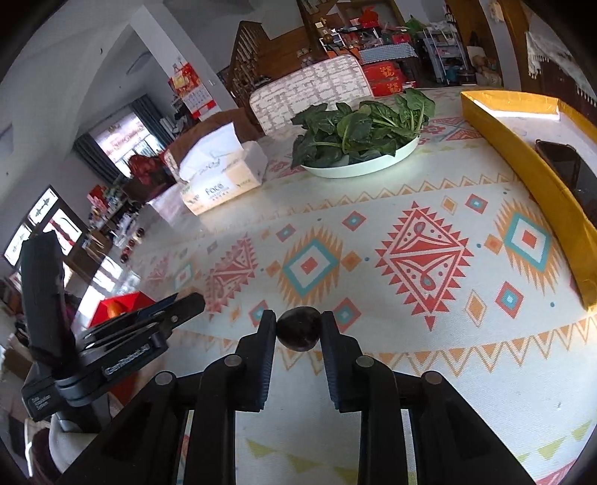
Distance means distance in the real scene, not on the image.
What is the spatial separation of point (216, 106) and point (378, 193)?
2.58 meters

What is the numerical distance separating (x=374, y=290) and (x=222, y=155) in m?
0.30

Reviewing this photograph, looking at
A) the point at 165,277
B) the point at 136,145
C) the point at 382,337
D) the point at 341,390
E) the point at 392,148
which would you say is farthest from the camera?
the point at 136,145

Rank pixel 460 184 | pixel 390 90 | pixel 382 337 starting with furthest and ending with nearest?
pixel 390 90
pixel 460 184
pixel 382 337

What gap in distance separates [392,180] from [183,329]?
0.863 feet

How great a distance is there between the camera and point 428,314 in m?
0.12

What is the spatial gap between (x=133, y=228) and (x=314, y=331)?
0.85m

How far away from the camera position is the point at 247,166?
0.993 feet

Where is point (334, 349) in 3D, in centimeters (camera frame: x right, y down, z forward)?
(1.4, 3.4, 7.9)

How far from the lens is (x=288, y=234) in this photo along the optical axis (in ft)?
0.74

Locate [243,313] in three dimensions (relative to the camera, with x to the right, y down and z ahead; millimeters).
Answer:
(-44, 48, 187)

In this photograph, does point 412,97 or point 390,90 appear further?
point 390,90

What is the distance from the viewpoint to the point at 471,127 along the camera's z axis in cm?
20.1

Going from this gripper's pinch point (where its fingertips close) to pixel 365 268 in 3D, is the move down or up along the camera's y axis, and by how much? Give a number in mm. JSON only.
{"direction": "up", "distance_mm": 28}

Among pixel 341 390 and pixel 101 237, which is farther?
pixel 101 237

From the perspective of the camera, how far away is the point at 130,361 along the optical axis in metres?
0.09

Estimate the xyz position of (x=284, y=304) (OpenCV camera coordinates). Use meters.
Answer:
(-0.008, 0.036, 0.174)

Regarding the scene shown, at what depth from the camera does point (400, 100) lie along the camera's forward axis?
0.612 ft

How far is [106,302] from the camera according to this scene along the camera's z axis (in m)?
0.32

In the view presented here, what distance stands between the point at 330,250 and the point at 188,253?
0.22m

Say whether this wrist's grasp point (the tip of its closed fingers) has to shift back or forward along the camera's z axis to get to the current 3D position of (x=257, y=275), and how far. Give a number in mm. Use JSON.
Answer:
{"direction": "forward", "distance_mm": 81}

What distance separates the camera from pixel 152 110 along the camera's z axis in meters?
4.73

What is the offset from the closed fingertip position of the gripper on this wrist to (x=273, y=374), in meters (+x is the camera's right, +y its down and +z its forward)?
(-0.016, 0.042, 0.011)

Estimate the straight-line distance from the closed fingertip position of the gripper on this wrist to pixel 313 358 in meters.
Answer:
0.03

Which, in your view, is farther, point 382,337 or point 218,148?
point 218,148

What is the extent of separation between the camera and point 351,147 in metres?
0.22

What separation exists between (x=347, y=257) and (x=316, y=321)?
0.08 m
